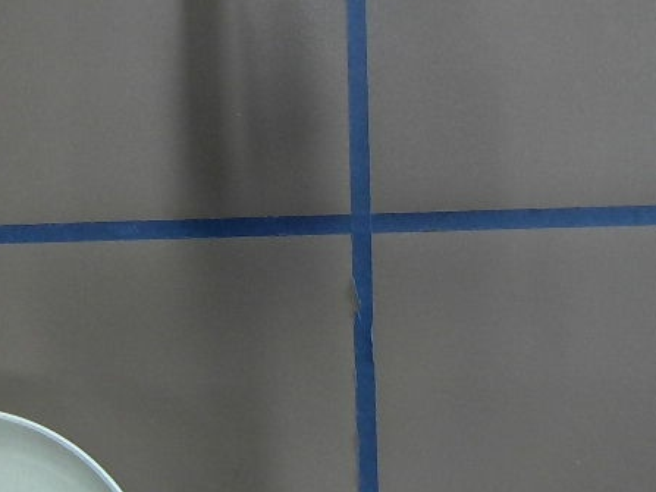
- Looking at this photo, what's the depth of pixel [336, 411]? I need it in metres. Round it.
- 0.34 m
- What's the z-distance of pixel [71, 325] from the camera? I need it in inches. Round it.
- 14 in
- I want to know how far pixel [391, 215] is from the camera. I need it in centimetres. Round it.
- 35 cm
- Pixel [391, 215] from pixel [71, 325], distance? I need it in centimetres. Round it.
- 18 cm
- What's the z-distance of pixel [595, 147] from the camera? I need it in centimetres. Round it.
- 35 cm
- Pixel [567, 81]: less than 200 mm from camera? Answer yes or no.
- no
